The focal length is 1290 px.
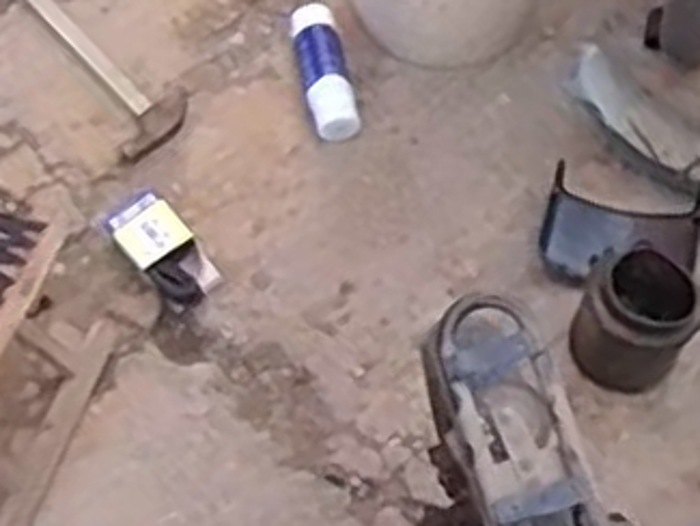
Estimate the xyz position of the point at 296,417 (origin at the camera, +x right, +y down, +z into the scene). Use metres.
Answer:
(-0.069, 0.197, 1.645)

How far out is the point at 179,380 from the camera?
1.665 m

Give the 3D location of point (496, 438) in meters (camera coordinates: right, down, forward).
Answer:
(0.110, 0.132, 0.964)

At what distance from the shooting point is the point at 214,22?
1.899 m

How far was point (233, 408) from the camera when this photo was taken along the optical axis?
1645 millimetres

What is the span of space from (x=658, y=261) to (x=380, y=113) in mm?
498

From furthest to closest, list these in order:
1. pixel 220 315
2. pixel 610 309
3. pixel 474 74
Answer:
pixel 474 74, pixel 220 315, pixel 610 309

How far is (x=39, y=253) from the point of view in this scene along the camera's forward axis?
1.386 metres

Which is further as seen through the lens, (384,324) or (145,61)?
(145,61)

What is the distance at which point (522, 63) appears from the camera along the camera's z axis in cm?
192.4

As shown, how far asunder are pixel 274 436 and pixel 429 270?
1.015 ft

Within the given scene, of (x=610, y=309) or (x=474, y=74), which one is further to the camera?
(x=474, y=74)

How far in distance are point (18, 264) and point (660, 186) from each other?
2.879 ft

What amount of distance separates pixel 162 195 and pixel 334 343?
31.2 centimetres

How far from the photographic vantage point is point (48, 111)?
6.050ft

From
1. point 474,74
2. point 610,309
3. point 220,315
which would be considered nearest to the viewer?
point 610,309

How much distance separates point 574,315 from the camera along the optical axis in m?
1.681

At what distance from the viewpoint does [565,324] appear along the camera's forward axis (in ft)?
5.546

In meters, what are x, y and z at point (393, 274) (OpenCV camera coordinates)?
(0.056, 0.016, 1.681)

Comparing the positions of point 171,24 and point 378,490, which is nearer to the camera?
point 378,490

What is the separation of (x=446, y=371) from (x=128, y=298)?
81.8 centimetres

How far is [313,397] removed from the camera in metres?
1.658

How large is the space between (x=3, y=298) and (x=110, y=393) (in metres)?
0.300
